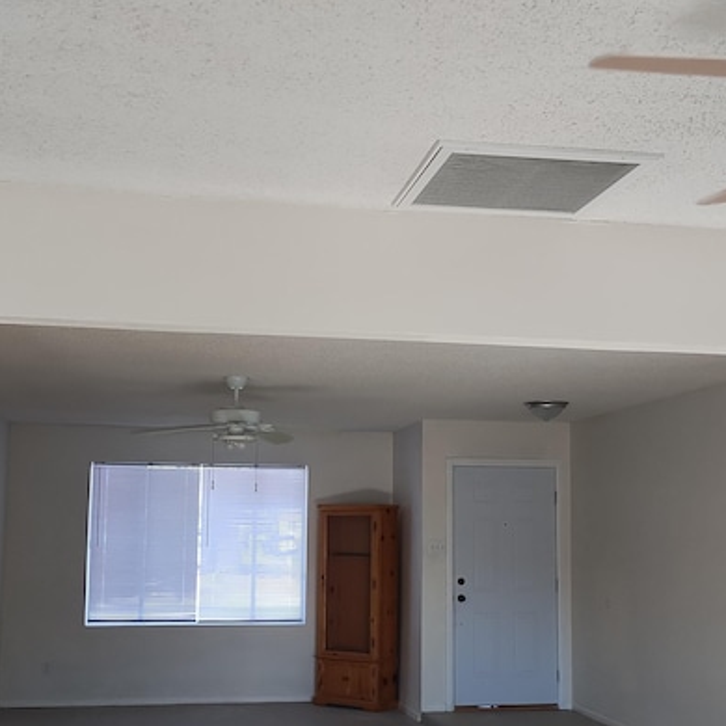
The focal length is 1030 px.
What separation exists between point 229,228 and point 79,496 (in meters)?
6.22

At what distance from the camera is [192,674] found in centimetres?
857

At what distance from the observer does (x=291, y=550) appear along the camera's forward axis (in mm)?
8917

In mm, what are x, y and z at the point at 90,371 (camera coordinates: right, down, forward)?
(-1520, 52, 5795)

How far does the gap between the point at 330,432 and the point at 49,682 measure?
123 inches

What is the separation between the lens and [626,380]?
596cm

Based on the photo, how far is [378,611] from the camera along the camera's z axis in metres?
8.23

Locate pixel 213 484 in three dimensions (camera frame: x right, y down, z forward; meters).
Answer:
(-1.29, 1.06, 8.87)

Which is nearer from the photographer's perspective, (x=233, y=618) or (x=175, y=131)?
(x=175, y=131)

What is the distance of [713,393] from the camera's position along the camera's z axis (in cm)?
605

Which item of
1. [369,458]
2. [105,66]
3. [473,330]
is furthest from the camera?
[369,458]

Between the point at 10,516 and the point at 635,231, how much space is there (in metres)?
6.77

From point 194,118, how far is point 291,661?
22.9ft

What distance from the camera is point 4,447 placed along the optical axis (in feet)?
27.6

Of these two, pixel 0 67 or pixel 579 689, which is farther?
pixel 579 689

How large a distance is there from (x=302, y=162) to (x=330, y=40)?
0.68m

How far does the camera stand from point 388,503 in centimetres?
901

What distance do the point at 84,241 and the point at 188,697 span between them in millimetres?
6489

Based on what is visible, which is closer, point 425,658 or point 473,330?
point 473,330

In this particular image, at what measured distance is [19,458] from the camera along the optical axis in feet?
28.3

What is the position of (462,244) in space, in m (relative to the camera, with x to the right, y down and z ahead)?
(0.29, -0.35, 3.06)

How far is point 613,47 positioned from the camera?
6.84 ft

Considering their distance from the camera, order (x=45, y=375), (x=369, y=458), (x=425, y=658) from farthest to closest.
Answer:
(x=369, y=458), (x=425, y=658), (x=45, y=375)
